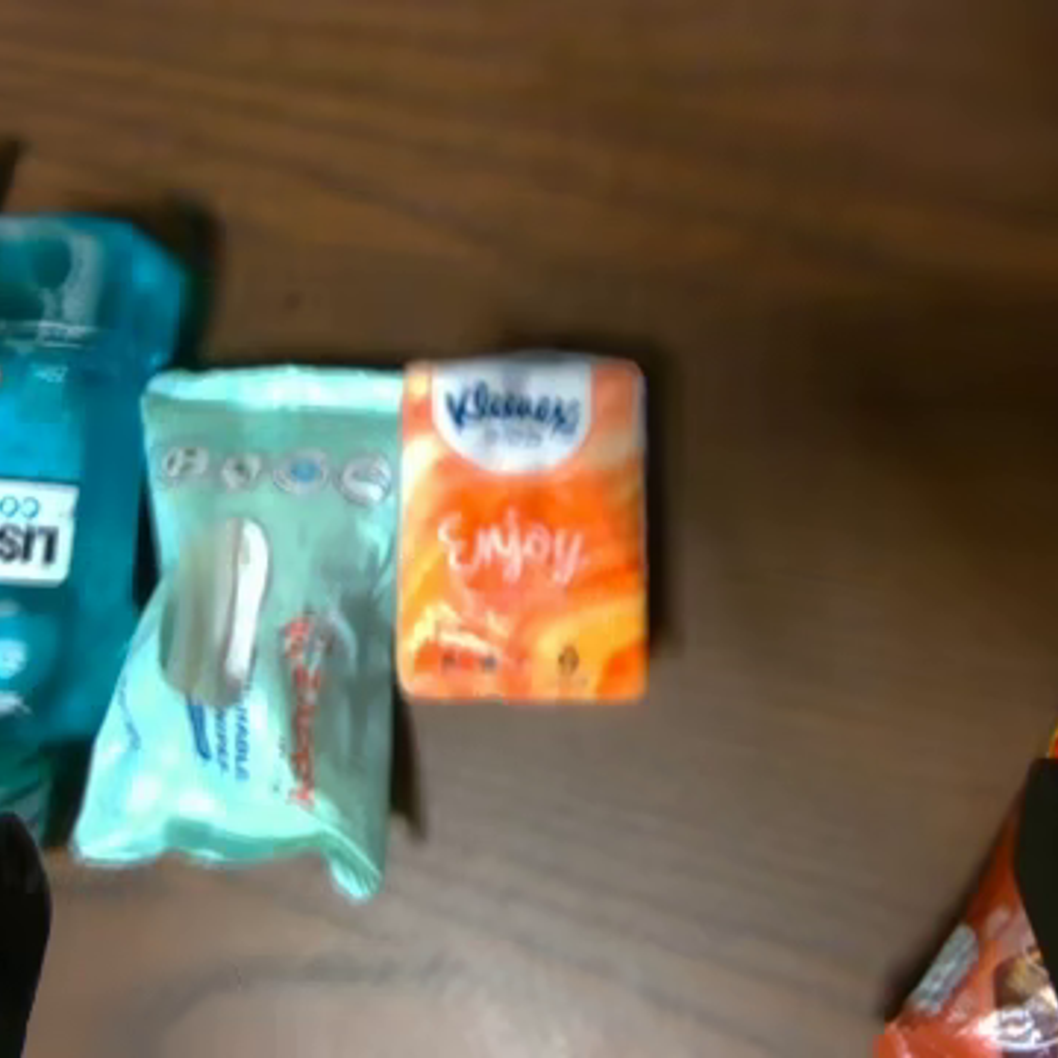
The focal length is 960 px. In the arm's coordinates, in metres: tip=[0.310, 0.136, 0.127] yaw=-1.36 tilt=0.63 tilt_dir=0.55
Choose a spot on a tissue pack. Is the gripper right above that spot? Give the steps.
Tissue pack: pixel (524, 530)
Going straight down, the gripper lands at: (638, 764)
Offset right in the image ≈ -0.020 m
Offset up in the image ≈ 0.050 m
Image right, in the arm's axes = (cos(yaw), sin(yaw)) = (cos(-1.36), sin(-1.36)) = (0.209, -0.978)
Image up, in the arm's axes = (-sin(yaw), cos(yaw)) = (0.978, 0.209)
Move = offset right × image right + offset up × image up = -0.020 × (0.209, -0.978) + 0.050 × (0.978, 0.209) = (0.045, 0.030) m
Target = tip + move = (0.310, 0.136) + (0.045, 0.030) = (0.355, 0.166) m
Length of the move = √(0.045² + 0.030²) = 0.054 m
Lined up (within 0.02 m)? 0.054 ≥ 0.02, so no
